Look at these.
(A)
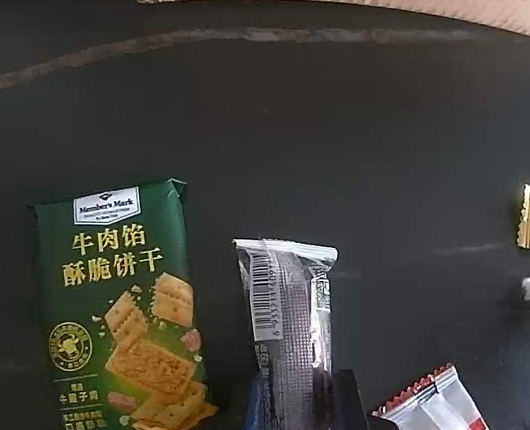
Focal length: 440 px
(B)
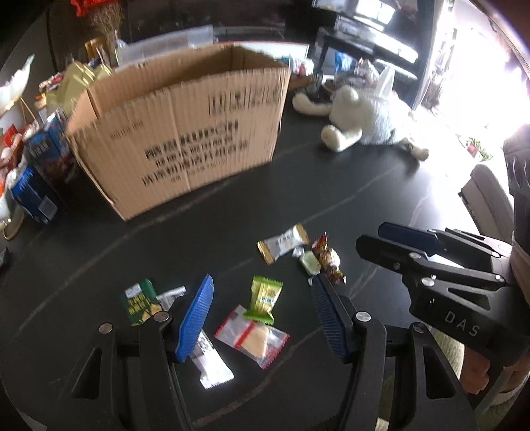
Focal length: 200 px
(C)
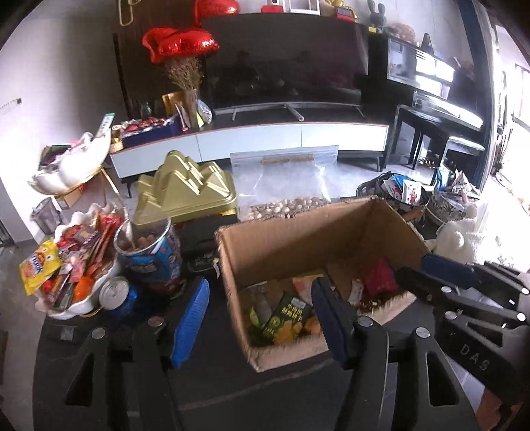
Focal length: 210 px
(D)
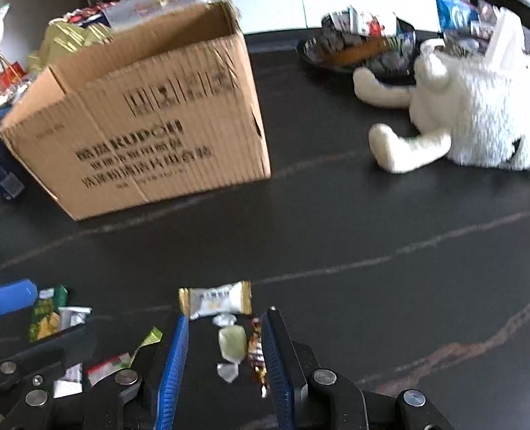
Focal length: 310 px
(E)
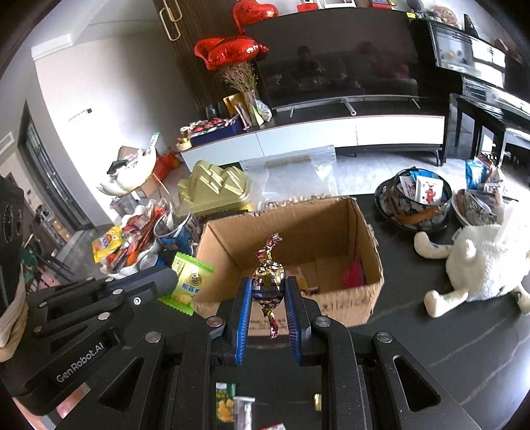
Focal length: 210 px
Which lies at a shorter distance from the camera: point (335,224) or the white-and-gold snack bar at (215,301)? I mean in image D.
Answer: white-and-gold snack bar at (215,301)
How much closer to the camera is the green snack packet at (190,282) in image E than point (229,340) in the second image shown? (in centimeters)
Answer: 3.6
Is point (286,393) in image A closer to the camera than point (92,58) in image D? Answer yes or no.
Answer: Yes.
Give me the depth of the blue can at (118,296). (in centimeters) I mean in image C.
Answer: 21.2
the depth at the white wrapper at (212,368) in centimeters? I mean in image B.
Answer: 15.4
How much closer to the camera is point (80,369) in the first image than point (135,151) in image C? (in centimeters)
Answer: 101.7
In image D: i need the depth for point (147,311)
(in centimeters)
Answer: 23.5
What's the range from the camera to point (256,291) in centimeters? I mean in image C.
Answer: 31.7
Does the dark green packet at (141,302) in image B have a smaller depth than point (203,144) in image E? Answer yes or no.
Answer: Yes.
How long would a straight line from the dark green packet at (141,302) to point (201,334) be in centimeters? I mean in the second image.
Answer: 7.3
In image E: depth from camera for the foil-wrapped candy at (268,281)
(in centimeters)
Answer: 11.6
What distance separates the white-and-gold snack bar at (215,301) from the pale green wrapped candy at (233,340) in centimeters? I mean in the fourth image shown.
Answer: 3.5
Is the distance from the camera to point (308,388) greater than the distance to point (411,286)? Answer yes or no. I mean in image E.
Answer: No.
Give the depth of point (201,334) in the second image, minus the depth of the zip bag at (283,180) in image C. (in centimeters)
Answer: -22.1
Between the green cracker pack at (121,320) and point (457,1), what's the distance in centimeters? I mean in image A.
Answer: 19.9
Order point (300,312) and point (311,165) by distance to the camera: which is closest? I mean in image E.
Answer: point (300,312)
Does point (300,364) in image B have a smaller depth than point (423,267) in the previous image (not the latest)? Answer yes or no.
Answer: Yes.
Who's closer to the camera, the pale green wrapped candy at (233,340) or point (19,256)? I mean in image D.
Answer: pale green wrapped candy at (233,340)
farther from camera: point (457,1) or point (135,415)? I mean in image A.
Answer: point (457,1)
